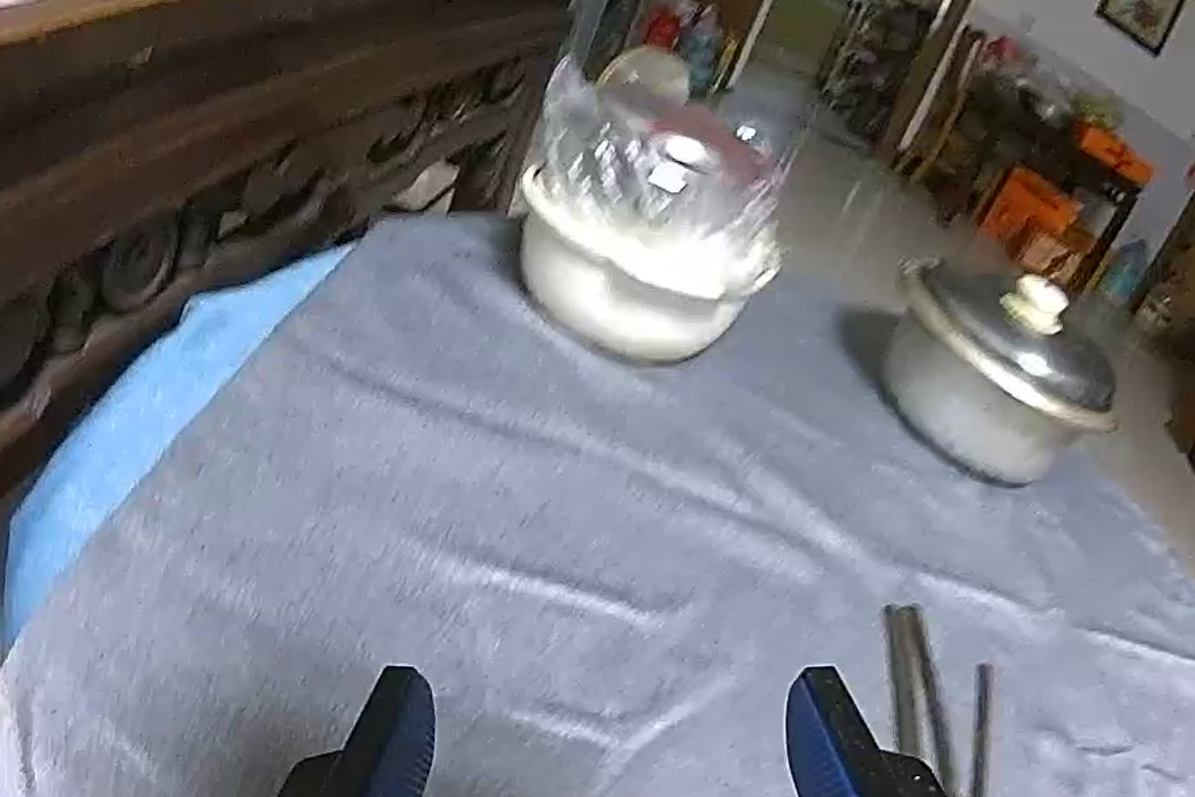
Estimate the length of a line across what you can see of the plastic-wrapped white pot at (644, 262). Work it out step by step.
Actual size ≈ 17.7 cm
Edge pixels: (521, 185), (776, 268)
Size in pixels = √((776 - 521)² + (268 - 185)²) = 268 px
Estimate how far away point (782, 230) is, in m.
2.669
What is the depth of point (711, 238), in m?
0.471
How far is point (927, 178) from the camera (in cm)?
406.5
